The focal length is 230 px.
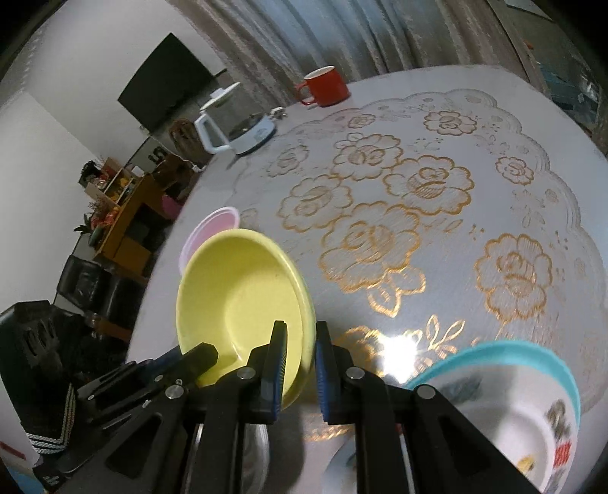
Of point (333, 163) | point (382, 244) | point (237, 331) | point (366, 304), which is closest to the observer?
point (237, 331)

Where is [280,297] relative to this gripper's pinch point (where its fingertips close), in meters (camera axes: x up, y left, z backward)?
(0.016, 0.013, -0.020)

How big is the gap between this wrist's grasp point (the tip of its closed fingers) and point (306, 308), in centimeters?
2.7

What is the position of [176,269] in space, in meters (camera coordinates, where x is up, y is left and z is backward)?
(-0.010, 0.248, -0.428)

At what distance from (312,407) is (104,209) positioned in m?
3.22

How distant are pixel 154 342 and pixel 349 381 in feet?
1.34

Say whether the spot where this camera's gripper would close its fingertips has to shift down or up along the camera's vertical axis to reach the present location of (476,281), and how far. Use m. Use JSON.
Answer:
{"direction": "up", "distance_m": 0.022}

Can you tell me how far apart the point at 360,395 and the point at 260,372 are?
0.04m

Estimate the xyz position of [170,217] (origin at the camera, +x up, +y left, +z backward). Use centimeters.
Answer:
(59.9, 160.8, -256.8)

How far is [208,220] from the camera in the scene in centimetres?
34.4

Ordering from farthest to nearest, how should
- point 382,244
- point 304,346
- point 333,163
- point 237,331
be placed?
point 333,163, point 382,244, point 237,331, point 304,346

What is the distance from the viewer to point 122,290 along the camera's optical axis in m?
2.05

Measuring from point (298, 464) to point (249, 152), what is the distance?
61.8 centimetres

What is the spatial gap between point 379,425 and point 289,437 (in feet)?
0.57

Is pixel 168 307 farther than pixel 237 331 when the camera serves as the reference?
Yes

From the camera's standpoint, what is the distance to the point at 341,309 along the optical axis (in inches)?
8.69

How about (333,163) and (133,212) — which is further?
(133,212)

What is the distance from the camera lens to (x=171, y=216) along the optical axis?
2.54 m

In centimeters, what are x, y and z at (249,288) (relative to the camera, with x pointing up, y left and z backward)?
(-1.6, 3.5, -16.3)

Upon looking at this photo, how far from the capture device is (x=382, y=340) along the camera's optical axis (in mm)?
186

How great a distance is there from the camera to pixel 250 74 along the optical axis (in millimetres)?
1286

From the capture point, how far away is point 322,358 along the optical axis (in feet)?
0.29

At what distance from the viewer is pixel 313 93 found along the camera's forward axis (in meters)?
0.46

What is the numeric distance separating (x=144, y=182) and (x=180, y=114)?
1.09m

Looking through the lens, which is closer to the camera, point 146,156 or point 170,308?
point 170,308

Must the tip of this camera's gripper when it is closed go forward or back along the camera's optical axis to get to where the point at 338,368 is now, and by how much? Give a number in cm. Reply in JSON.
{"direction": "back", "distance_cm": 4.7}

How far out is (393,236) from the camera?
0.756ft
